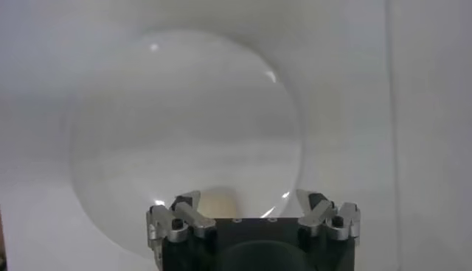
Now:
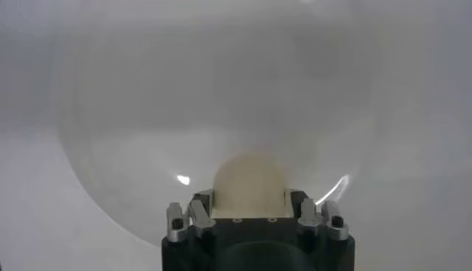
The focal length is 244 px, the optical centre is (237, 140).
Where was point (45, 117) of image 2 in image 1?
[55, 162]
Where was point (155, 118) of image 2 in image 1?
[142, 160]
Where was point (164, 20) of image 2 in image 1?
[148, 91]
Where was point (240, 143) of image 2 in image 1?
[206, 176]
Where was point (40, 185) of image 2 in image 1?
[49, 216]
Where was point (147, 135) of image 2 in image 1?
[135, 173]
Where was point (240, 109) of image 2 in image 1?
[205, 151]
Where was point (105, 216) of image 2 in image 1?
[101, 238]
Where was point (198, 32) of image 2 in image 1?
[174, 98]
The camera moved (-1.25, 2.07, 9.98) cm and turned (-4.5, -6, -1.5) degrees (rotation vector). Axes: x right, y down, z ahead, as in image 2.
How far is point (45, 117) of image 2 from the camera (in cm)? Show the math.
Same point in image 1: (55, 162)
Lens distortion: small
Corrected for the turn = (55, 162) rotated by (4.5, 6, 1.5) degrees = (92, 138)
Parallax in x = 92 - 45 = 47 px
Pixels from centre = 92 - 237 = -145 px
Depth = (focal length × move right - pixels from centre × move ahead) / parallax = (244 × (-1.25) - (-145) × 9.98) / 47 = (-305 - (-1447.1)) / 47 = 1142.1 / 47 = 24.3 cm
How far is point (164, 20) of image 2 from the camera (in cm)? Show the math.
Same point in image 1: (148, 91)
Lens distortion: small
Corrected for the turn = (148, 91) rotated by (4.5, 6, 1.5) degrees = (176, 71)
Parallax in y = 71 - 20 = 51 px
Pixels from centre = 71 - 140 = -69 px
Depth = (focal length × move down - pixels from centre × move ahead) / parallax = (244 × 2.07 - (-69) × 9.98) / 51 = (505.08 - (-688.62)) / 51 = 1193.7 / 51 = 23.4 cm
